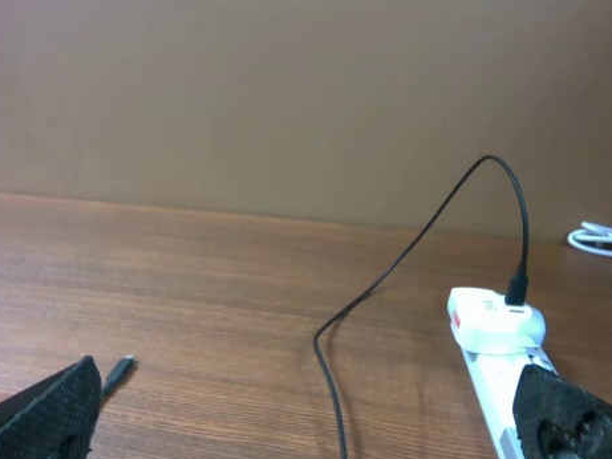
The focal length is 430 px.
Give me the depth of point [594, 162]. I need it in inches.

21.7 inches

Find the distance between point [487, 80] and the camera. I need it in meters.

0.525 meters

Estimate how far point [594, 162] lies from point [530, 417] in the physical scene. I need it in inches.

22.9 inches

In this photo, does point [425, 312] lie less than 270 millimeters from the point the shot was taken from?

no

